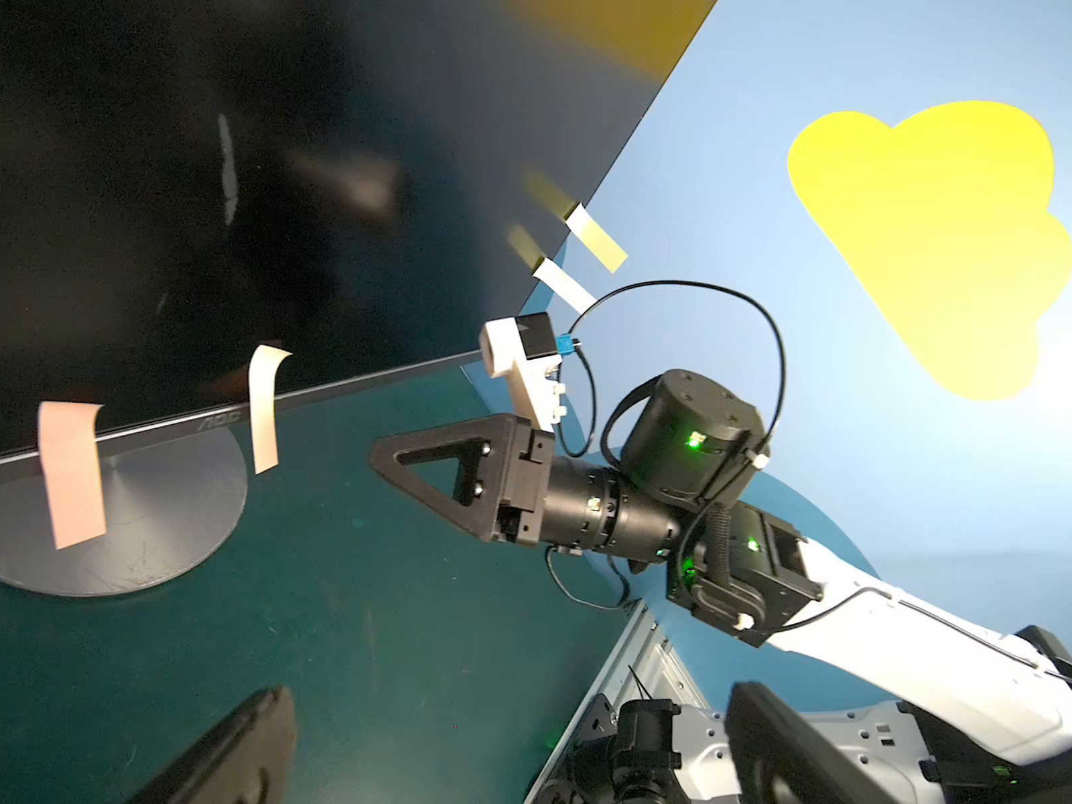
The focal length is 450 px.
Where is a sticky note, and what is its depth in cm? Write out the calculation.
Location: (68, 447)
Edges: (68, 403), (75, 543)
Apparent size = √((75 − 68)² + (543 − 403)²) = 140 px
True size ≈ 6.5 cm
Depth = focal length × true size ÷ apparent size = 450 × 6.5 ÷ 140 = 20.9 cm
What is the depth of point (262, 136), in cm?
16.5
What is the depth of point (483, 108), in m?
0.23
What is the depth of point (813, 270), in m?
0.55
